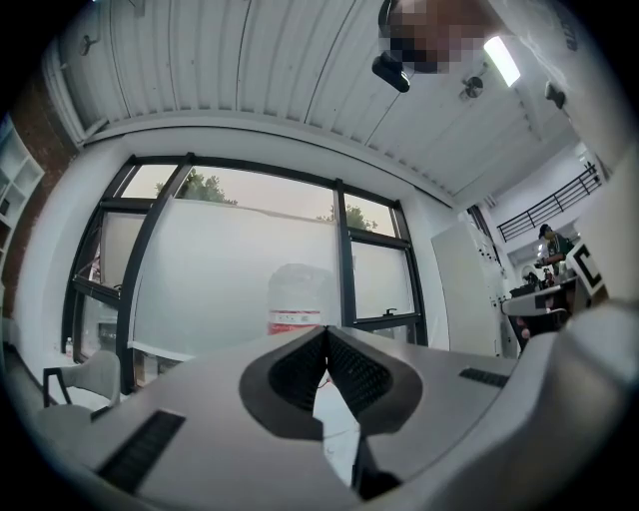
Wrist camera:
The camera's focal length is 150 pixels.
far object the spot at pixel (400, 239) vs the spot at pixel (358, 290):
The spot at pixel (400, 239).
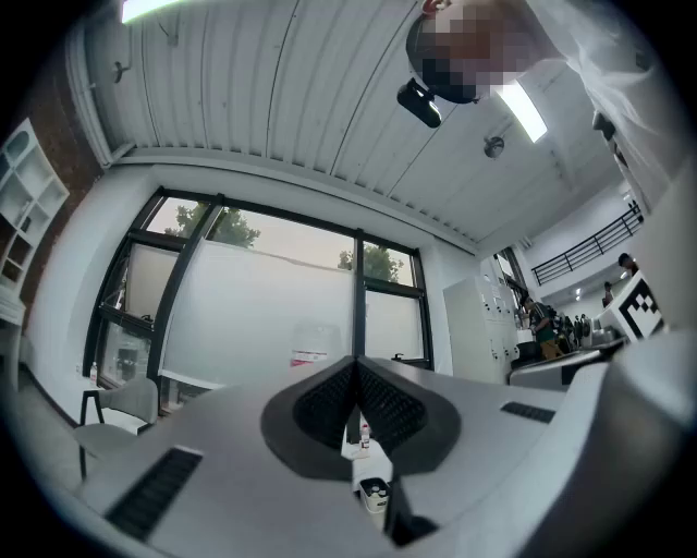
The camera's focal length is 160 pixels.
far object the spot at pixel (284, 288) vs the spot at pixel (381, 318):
The spot at pixel (381, 318).
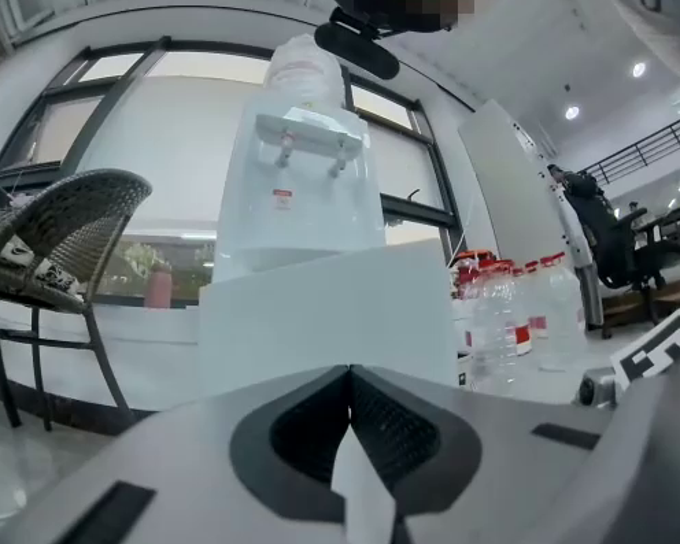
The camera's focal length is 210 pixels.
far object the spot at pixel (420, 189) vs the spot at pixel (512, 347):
The spot at pixel (420, 189).
